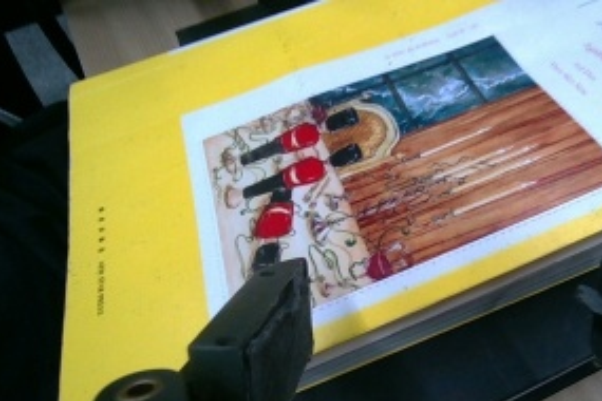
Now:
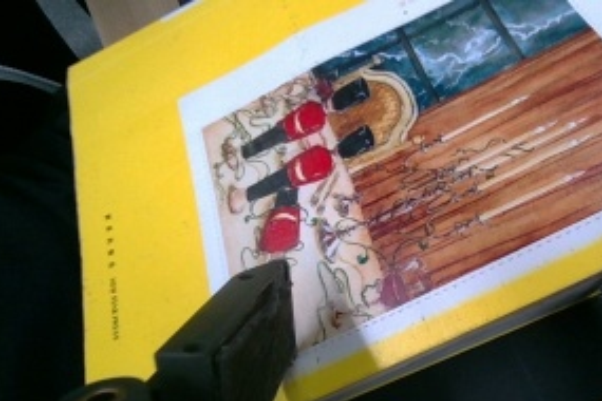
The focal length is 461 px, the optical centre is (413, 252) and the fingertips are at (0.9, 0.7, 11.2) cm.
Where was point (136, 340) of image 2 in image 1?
[122, 314]
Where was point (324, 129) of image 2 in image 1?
[317, 145]
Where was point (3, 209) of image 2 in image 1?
out of view
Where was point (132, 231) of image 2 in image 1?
[125, 221]
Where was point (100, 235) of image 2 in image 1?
[91, 224]
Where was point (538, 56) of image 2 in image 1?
[497, 101]
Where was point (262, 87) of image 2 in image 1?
[263, 110]
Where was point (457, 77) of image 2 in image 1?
[432, 111]
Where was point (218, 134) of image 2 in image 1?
[218, 144]
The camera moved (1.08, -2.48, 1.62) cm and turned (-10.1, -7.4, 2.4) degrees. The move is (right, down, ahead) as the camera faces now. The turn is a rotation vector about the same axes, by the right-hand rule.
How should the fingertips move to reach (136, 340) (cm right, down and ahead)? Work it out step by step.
Same point in image 1: (122, 314)
Lens distortion: small
With the camera's turn undone = (122, 314) rotated by (10.1, 7.4, -2.4) degrees = (203, 241)
Parallax in y = 241 − 340 = -99 px
Pixels from centre = 241 − 252 = -11 px
Depth = (focal length × move down − pixels from centre × move ahead) ÷ parallax = (461 × (-2.48) − (-11) × 1.62) ÷ (-99) = (-1143.28 − (-17.82)) ÷ (-99) = -1125.46 ÷ (-99) = 11.4 cm
Right of the camera = (x − centre x) × depth ÷ focal length = (136 − 413) × 11.4 ÷ 461 = -6.8 cm
Down from the camera = (y − centre y) × depth ÷ focal length = (340 − 252) × 11.4 ÷ 461 = 2.2 cm
Offset = (right, down, depth) − fingertips = (-6.8, 2.2, 11.4) − (0.9, 0.7, 11.2) = (-7.7, 1.5, 0.2) cm
If I closed now, would that point be between the fingertips? no
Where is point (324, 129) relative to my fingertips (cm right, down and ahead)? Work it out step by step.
Same point in image 1: (317, 145)
Lens distortion: small
With the camera's turn undone = (317, 145) rotated by (10.1, 7.4, -2.4) degrees = (368, 61)
Parallax in y = 61 − 129 = -68 px
Pixels from centre = 61 − 252 = -191 px
Depth = (focal length × move down − pixels from centre × move ahead) ÷ parallax = (461 × (-2.48) − (-191) × 1.62) ÷ (-68) = (-1143.28 − (-309.42)) ÷ (-68) = -833.86 ÷ (-68) = 12.3 cm
Right of the camera = (x − centre x) × depth ÷ focal length = (324 − 413) × 12.3 ÷ 461 = -2.4 cm
Down from the camera = (y − centre y) × depth ÷ focal length = (129 − 252) × 12.3 ÷ 461 = -3.3 cm
Offset = (right, down, depth) − fingertips = (-2.4, -3.3, 12.3) − (0.9, 0.7, 11.2) = (-3.3, -4.0, 1.1) cm
If I closed now, would that point be between the fingertips? no
